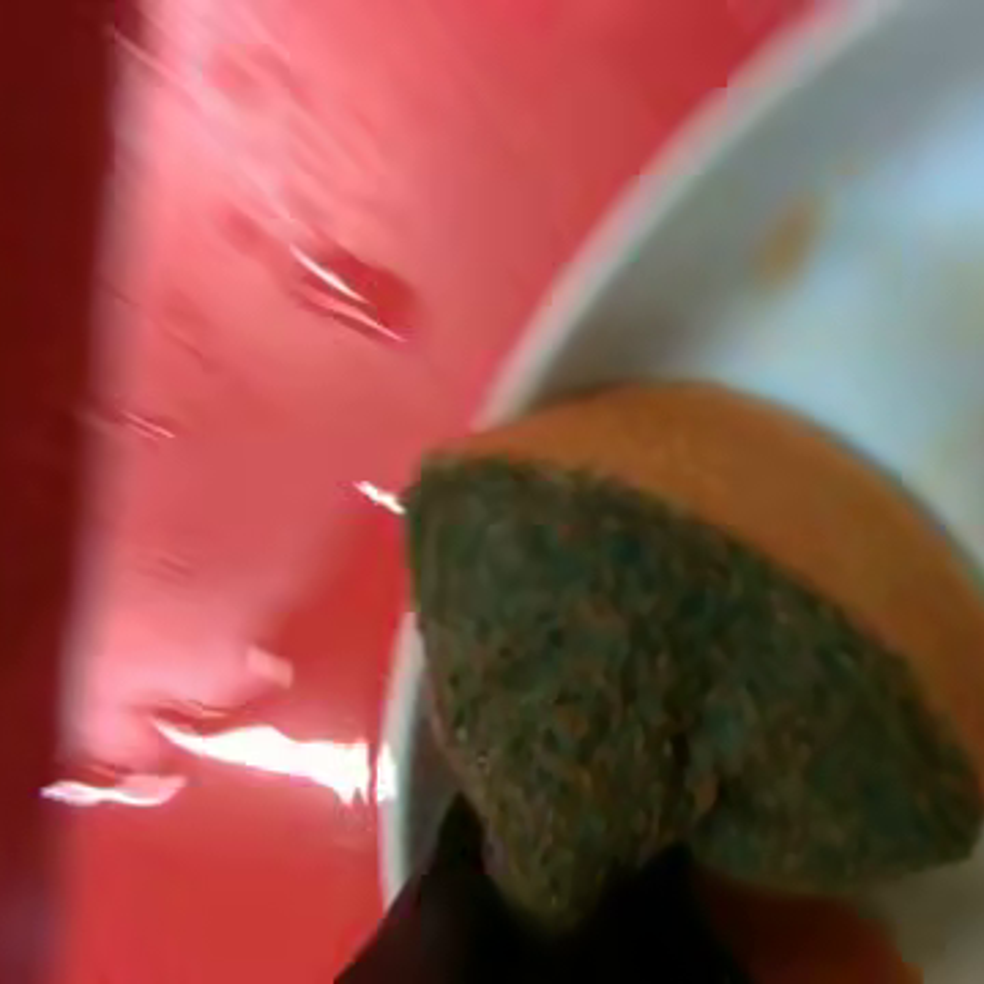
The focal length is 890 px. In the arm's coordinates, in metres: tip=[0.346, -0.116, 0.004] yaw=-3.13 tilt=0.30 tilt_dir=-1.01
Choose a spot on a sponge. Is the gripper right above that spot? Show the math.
Sponge: pixel (690, 681)
Spot straight below the gripper: (557, 765)
Offset right in the picture ≈ 0.014 m
Offset up in the picture ≈ 0.023 m
Picture right, in the arm's axes = (cos(yaw), sin(yaw)) = (cos(-3.13), sin(-3.13)) = (-1.000, -0.012)
Picture up, in the arm's axes = (-sin(yaw), cos(yaw)) = (0.012, -1.000)
Move = offset right * picture right + offset up * picture up = 0.014 * (-1.000, -0.012) + 0.023 * (0.012, -1.000) = (-0.014, -0.023) m
New position = tip + move = (0.346, -0.116) + (-0.014, -0.023) = (0.332, -0.139) m
Distance to move = sqrt((-0.014)^2 + (-0.023)^2) = 0.027 m
Lined up (within 0.02 m)? 0.027 >= 0.02, so no
